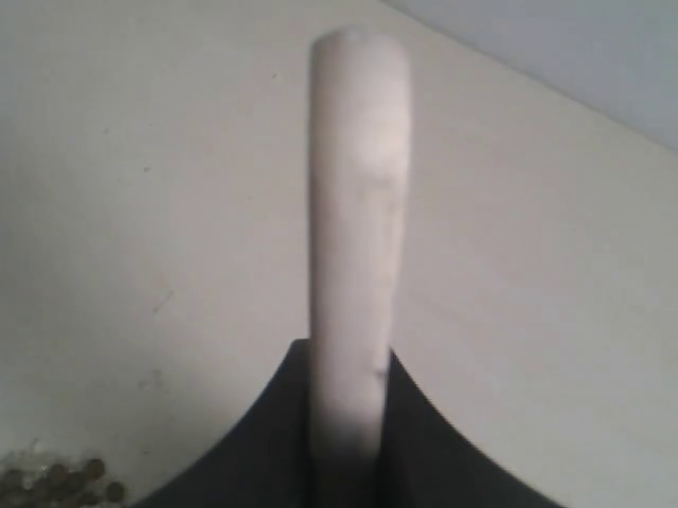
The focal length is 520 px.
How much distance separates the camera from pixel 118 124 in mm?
319

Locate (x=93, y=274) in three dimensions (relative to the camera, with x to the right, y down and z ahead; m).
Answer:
(-0.123, 0.021, 0.266)

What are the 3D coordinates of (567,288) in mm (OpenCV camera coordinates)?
(131, 31, 299)

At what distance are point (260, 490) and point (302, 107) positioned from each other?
1.007 ft

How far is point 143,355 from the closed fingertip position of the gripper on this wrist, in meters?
0.159

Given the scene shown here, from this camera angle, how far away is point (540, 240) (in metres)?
0.316

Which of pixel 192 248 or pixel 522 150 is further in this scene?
pixel 522 150

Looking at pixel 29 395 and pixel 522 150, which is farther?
pixel 522 150

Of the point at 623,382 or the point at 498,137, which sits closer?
the point at 623,382

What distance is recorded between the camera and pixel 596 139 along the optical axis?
369 millimetres

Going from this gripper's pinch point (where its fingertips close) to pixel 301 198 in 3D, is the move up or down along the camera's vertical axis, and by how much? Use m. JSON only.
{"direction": "up", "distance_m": 0.053}

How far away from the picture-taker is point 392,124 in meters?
0.066

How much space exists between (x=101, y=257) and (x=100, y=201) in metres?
0.036

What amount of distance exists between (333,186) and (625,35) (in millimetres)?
334

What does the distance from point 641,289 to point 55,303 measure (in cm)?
31.6

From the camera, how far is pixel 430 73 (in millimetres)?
385

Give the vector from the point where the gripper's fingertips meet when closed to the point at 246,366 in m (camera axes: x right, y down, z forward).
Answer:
(-0.043, 0.033, 0.132)

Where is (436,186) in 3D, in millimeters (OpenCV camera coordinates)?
(63, -29, 329)

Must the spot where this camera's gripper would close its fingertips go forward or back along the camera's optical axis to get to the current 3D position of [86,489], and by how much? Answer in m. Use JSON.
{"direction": "forward", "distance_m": 0.095}

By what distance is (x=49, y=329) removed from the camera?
249mm

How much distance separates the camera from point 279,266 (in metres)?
0.284

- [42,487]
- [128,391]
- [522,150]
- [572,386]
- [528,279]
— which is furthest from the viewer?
[522,150]

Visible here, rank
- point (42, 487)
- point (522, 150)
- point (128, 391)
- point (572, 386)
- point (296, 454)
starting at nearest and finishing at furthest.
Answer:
point (296, 454) → point (42, 487) → point (128, 391) → point (572, 386) → point (522, 150)

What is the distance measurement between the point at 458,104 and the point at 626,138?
0.121 metres

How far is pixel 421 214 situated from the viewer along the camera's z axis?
31.5 cm

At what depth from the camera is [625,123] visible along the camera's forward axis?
0.373 metres

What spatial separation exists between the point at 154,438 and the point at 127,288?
0.248 ft
